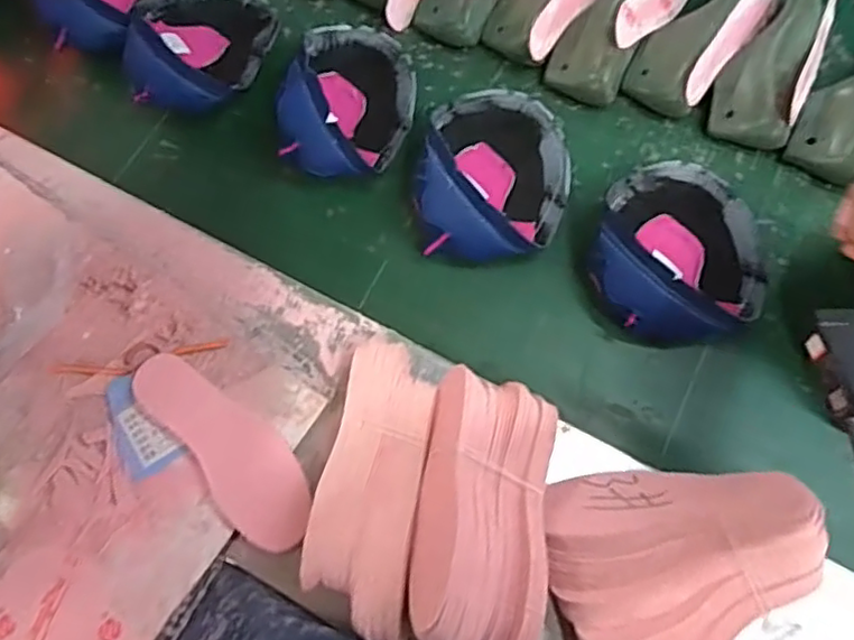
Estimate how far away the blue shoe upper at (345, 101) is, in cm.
71.0
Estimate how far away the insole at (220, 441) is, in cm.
59.3
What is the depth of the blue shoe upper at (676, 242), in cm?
64.7
